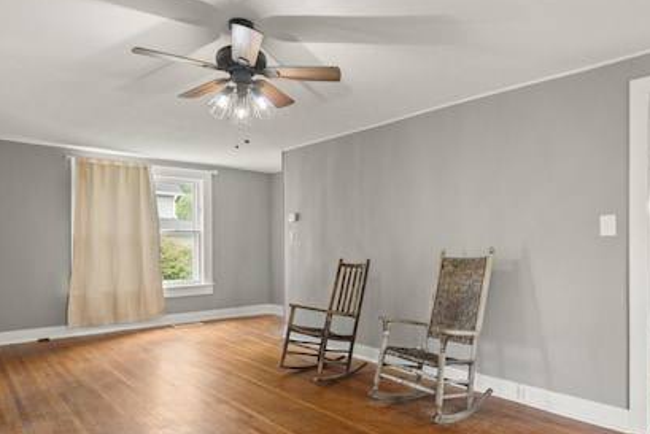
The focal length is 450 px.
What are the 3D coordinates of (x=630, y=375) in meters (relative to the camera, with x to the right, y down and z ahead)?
(1.88, 0.98, 2.60)

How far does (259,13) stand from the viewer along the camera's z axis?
2324 millimetres

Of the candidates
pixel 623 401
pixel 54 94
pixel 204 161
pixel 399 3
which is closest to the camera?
pixel 399 3

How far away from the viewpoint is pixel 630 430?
2.56 m

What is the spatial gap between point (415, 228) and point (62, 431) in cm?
299

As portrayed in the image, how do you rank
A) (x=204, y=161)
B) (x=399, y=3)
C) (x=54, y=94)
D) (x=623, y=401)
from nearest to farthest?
(x=399, y=3)
(x=623, y=401)
(x=54, y=94)
(x=204, y=161)

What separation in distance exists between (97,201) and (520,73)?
5.02 metres

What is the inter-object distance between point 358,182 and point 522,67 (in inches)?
80.3

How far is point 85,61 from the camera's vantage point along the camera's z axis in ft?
9.93

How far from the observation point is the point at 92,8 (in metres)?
2.35

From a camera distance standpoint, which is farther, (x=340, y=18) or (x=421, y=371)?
(x=421, y=371)

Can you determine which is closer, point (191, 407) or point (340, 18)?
point (340, 18)

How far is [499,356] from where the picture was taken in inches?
129

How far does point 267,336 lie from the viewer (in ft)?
18.5

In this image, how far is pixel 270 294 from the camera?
7509 millimetres

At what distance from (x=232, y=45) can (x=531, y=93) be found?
217 cm

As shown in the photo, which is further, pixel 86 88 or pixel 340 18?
pixel 86 88

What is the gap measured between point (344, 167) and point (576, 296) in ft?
8.73

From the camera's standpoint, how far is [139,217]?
610 centimetres

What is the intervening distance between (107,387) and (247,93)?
273cm

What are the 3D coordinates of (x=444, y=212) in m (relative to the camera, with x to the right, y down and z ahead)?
(1.02, -0.03, 3.79)

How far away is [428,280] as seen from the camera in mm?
3907

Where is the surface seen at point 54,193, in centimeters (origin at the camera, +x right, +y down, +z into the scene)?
(-321, -27, 564)
